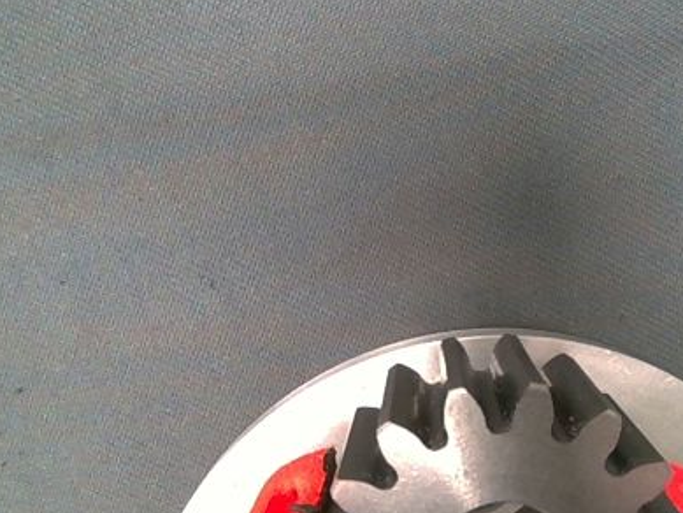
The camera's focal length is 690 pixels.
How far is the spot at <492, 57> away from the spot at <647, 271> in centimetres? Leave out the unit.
5.1
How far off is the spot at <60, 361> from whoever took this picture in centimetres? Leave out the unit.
13.8
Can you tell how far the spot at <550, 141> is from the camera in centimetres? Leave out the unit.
13.0
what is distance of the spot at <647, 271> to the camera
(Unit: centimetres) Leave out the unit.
13.1
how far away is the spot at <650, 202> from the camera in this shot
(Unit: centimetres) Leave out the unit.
13.0
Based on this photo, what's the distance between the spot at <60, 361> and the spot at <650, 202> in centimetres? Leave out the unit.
11.9
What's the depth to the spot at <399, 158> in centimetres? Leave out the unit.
13.2
